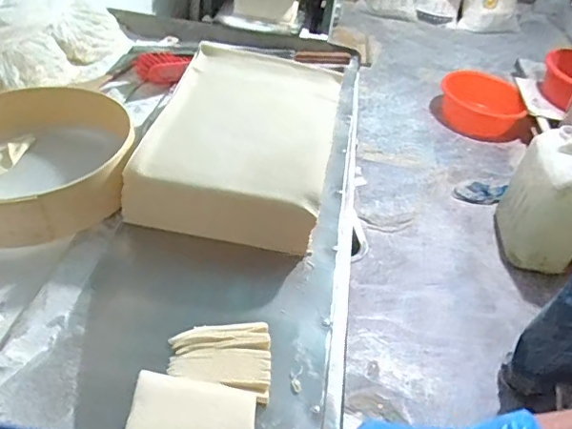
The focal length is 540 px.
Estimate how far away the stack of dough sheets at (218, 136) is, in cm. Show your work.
Edge pixels: (126, 164), (321, 201)
Physical size ≈ 30.2 cm
Size in pixels = sqrt((321 - 126)^2 + (201 - 164)^2) = 198 px
Distance = focal length * physical size / size in pixels = 540 * 30.2 / 198 = 82.4 cm
